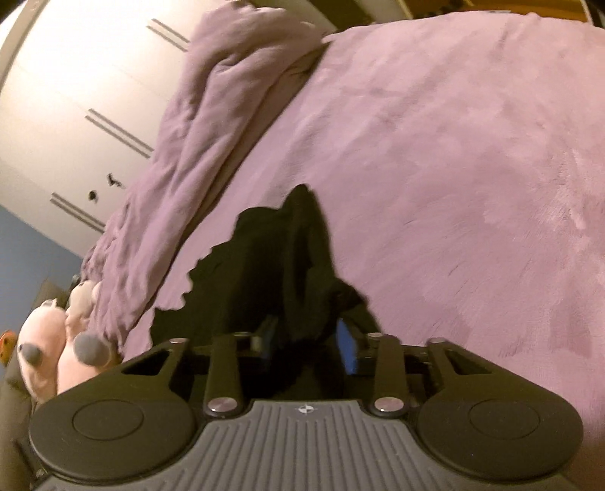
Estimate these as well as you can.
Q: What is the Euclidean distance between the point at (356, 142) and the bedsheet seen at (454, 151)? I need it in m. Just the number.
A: 0.107
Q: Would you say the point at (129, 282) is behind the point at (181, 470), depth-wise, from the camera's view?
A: yep
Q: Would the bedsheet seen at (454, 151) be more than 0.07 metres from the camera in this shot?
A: yep
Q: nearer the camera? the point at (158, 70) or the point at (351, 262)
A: point at (351, 262)
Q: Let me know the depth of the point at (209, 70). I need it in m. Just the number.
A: 0.444
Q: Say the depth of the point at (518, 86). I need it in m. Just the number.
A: 0.128
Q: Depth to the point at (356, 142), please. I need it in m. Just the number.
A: 0.243
